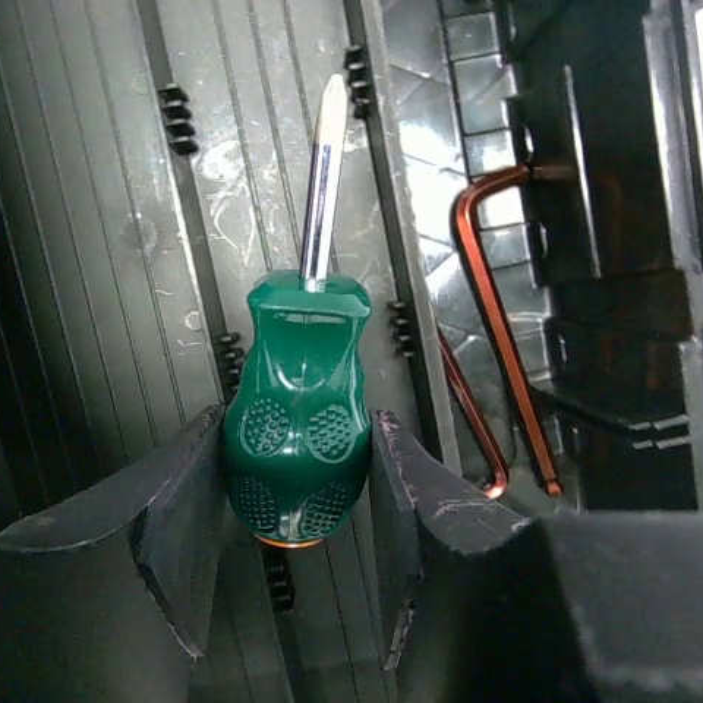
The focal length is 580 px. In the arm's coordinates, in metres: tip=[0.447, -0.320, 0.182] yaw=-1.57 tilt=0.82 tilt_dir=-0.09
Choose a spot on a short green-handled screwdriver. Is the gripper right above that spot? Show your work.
Short green-handled screwdriver: at (298, 384)
Going straight down, the gripper lands at: (299, 421)
Gap right in the picture: about -0.002 m
Gap up in the picture: about 0.014 m
Picture right, in the arm's axes = (cos(yaw), sin(yaw)) = (cos(-1.57), sin(-1.57)) = (0.001, -1.000)
Picture up, in the arm's axes = (-sin(yaw), cos(yaw)) = (1.000, 0.001)
Move = gap right * picture right + gap up * picture up = -0.002 * (0.001, -1.000) + 0.014 * (1.000, 0.001) = (0.014, 0.002) m
Goal = tip + move = (0.447, -0.320) + (0.014, 0.002) = (0.461, -0.318) m
Distance to move = sqrt(0.014^2 + 0.002^2) = 0.014 m
Lined up (within 0.02 m)? 0.014 < 0.02, so yes
